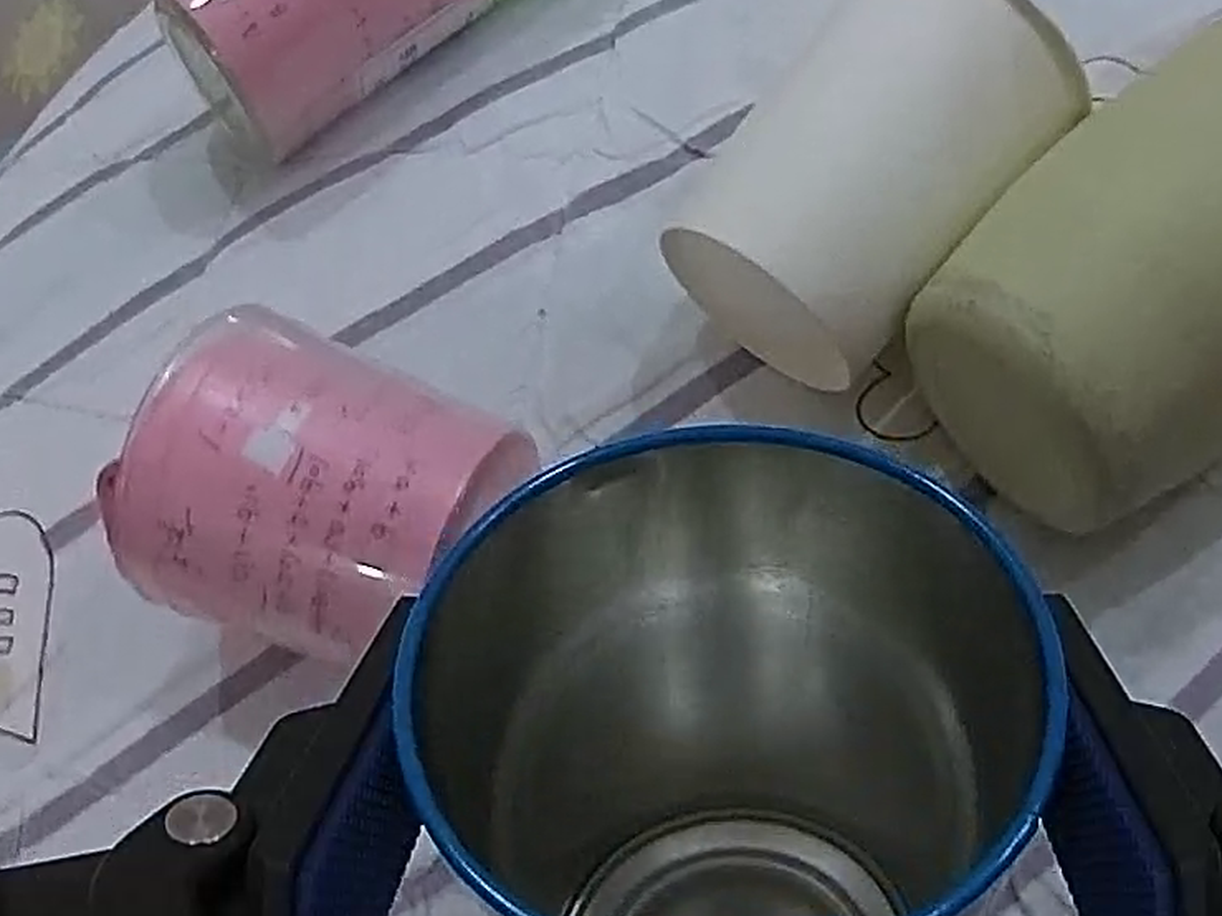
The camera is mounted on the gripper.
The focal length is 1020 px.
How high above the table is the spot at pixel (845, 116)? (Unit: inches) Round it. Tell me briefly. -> Its height is 2 inches.
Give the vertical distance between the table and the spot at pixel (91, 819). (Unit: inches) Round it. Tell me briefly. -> Its height is 0 inches.
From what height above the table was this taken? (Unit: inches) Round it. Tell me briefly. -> The camera is at 8 inches.
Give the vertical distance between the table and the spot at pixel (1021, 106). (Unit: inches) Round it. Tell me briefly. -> It's 2 inches up.
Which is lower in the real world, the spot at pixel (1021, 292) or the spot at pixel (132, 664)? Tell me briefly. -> The spot at pixel (132, 664) is lower.
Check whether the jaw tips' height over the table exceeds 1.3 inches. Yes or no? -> yes
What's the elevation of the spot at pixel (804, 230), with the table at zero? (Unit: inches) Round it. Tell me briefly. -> It's 2 inches up.
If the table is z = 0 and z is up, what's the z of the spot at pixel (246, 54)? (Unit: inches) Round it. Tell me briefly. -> Its height is 2 inches.
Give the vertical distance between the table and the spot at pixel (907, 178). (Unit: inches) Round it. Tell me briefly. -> It's 2 inches up.
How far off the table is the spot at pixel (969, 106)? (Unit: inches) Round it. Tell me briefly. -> Its height is 2 inches.
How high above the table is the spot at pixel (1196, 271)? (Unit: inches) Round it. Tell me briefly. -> It's 2 inches up.
